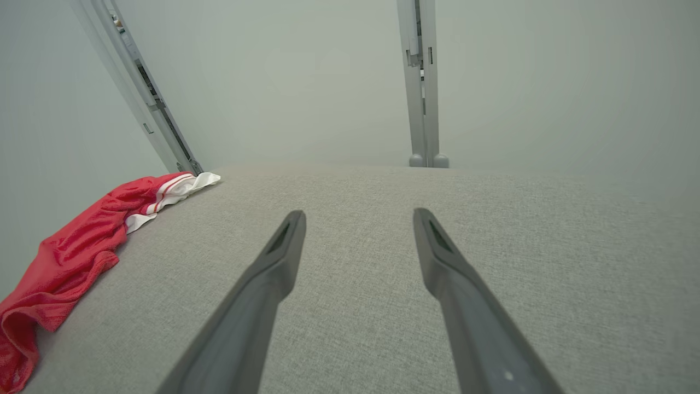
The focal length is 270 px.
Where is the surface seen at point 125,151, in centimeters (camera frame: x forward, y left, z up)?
(83.1, 70.9, 13.9)

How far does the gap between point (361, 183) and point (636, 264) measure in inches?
12.06

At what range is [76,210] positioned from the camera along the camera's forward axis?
74.3 cm

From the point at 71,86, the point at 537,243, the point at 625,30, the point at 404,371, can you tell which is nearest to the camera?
the point at 404,371

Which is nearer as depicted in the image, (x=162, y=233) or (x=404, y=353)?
(x=404, y=353)

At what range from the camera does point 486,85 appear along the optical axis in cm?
59.6

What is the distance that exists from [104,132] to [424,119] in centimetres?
93.2

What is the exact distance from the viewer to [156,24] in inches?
35.14

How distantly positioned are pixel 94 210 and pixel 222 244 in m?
0.26

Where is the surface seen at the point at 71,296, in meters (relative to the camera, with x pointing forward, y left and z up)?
(0.318, 0.346, -0.126)

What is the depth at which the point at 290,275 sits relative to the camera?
0.09 m

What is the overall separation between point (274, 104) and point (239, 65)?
159mm

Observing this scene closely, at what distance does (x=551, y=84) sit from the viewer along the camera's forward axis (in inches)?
21.39

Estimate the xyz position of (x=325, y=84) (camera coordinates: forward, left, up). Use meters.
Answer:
(0.764, 0.069, 0.316)

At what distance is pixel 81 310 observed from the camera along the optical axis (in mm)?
313

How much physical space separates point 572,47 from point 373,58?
1.350 ft

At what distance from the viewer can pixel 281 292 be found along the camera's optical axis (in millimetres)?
82

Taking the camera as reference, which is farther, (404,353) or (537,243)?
(537,243)

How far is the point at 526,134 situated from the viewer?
2.018 ft

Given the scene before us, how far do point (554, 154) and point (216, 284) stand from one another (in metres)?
0.72

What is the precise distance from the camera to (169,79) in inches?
39.79

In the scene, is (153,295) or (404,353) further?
(153,295)

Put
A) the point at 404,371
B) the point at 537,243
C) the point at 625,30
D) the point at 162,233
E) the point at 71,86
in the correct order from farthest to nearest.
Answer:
the point at 71,86 > the point at 625,30 > the point at 162,233 > the point at 537,243 > the point at 404,371
